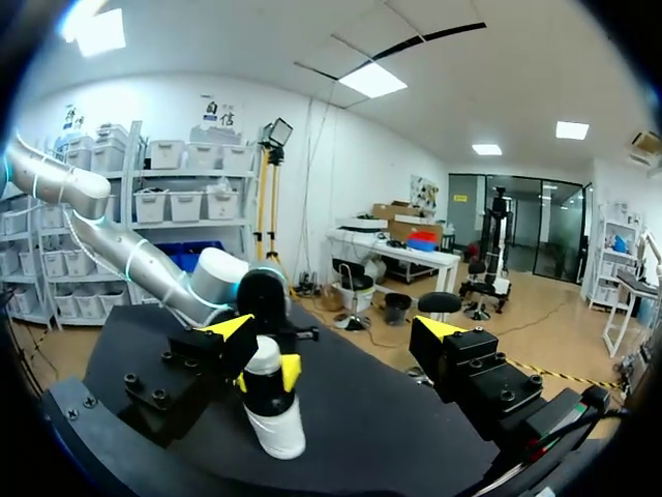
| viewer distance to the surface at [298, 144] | 2.260 metres. |
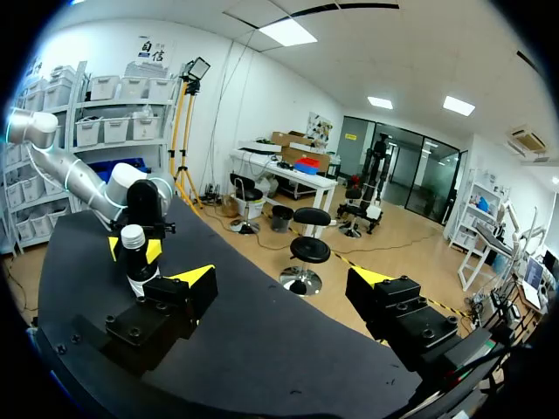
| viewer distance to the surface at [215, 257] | 0.482 metres. |
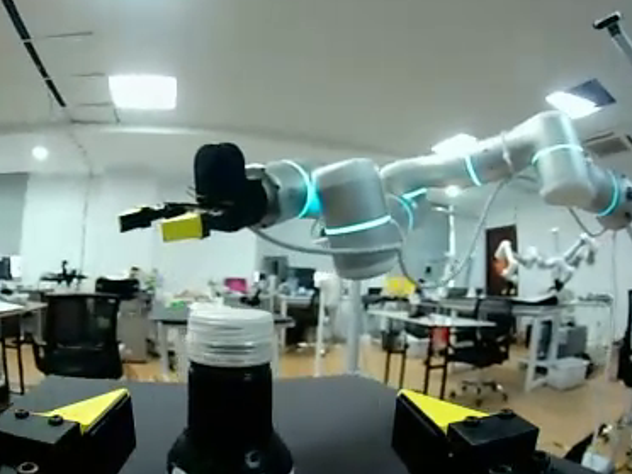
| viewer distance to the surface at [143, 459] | 0.314 metres. |
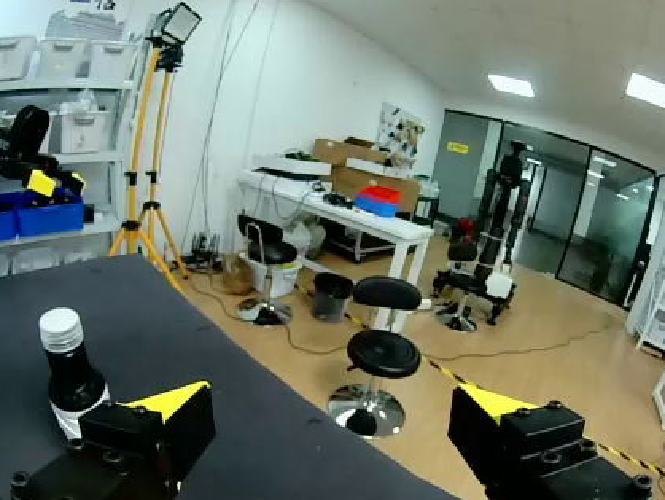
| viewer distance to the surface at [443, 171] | 4.799 metres. |
